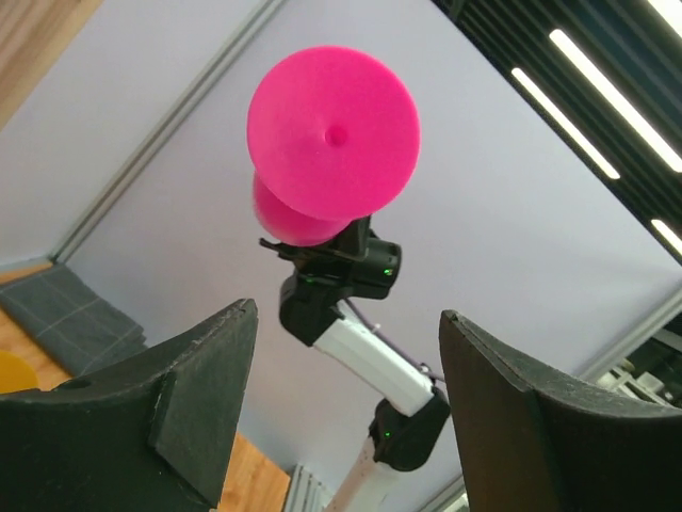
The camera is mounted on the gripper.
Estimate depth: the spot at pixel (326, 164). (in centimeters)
Looks like 17.7 cm.
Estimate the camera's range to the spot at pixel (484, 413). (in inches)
It's 3.8 in away.
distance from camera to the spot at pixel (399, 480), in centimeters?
It's roughly 59.2 cm from the lens.
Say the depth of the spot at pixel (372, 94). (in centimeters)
It's roughly 17.9 cm from the lens.
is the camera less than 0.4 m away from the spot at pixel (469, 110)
No
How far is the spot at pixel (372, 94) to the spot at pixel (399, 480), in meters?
approx 0.569 m
